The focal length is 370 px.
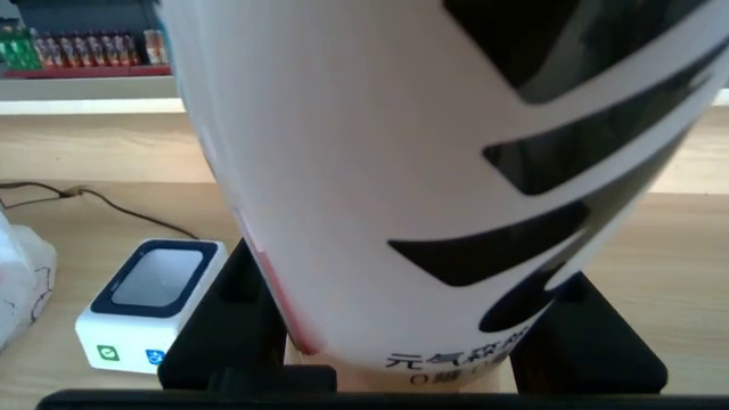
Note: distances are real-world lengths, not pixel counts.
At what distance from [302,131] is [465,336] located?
49mm

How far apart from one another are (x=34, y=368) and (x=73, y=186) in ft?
1.341

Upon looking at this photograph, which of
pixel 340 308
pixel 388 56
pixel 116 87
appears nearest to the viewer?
pixel 388 56

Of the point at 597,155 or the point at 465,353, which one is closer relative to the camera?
the point at 597,155

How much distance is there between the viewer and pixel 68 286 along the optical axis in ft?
1.380

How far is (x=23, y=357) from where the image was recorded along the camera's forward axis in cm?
34.3

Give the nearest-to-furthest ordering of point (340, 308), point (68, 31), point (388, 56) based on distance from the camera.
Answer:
point (388, 56)
point (340, 308)
point (68, 31)

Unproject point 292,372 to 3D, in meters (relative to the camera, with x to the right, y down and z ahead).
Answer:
(-0.012, 0.029, 0.066)

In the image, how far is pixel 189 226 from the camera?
51.0 centimetres

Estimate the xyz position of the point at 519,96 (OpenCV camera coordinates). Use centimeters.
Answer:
(1.6, -1.2, 3.9)

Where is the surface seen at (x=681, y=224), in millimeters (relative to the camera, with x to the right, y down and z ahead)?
(391, 23, 455)

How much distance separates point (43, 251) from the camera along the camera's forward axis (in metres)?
0.427

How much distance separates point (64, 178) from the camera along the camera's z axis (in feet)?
2.174

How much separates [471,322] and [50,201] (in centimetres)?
74.3

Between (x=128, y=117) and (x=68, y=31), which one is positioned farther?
(x=68, y=31)

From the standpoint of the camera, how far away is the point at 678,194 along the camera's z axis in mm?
500

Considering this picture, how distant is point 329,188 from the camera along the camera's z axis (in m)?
0.046

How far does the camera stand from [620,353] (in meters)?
0.069

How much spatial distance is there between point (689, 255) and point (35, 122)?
941mm

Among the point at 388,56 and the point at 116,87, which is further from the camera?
the point at 116,87

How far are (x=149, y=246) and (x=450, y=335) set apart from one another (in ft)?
1.234

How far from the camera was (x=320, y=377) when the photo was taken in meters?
0.064
